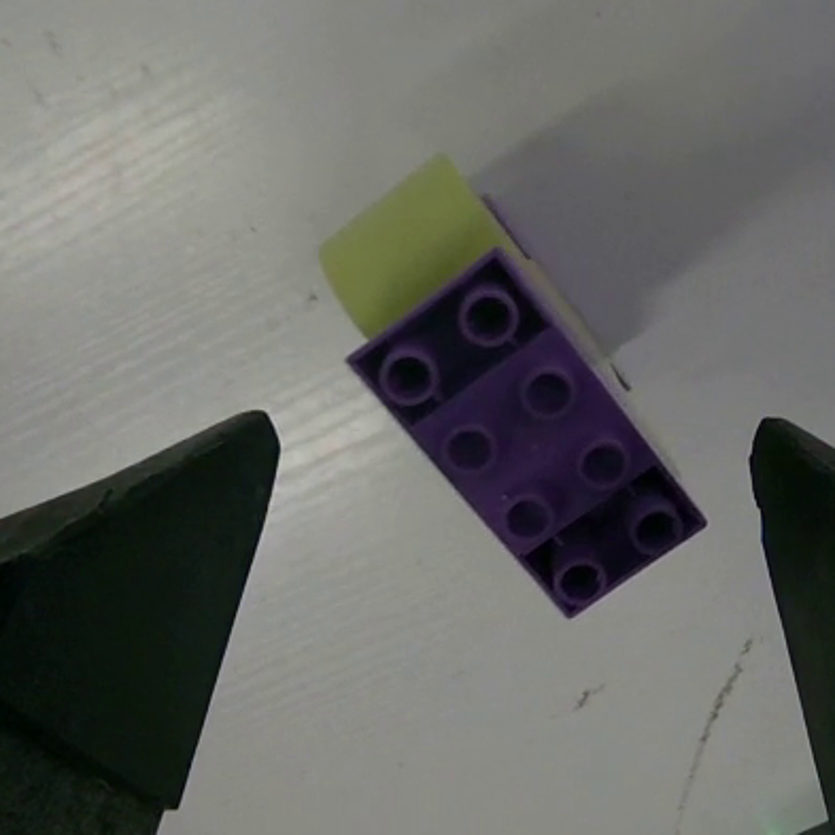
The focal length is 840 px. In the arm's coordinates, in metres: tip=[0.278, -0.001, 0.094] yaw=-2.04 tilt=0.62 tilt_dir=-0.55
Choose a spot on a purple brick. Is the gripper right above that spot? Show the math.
Purple brick: at (527, 430)
Going straight down, the gripper lands at: (509, 436)
Error right in the image ≈ 0.003 m
Error up in the image ≈ 0.005 m
Image right, in the arm's axes = (cos(yaw), sin(yaw)) = (cos(-2.04), sin(-2.04)) = (-0.452, -0.892)
Image up, in the arm's axes = (-sin(yaw), cos(yaw)) = (0.892, -0.452)
Move = error right × image right + error up × image up = 0.003 × (-0.452, -0.892) + 0.005 × (0.892, -0.452) = (0.003, -0.005) m
Target = tip + move = (0.278, -0.001) + (0.003, -0.005) = (0.281, -0.006) m
Length of the move = √(0.003² + (-0.005)²) = 0.006 m
Lined up (within 0.02 m)? 0.006 < 0.02, so yes
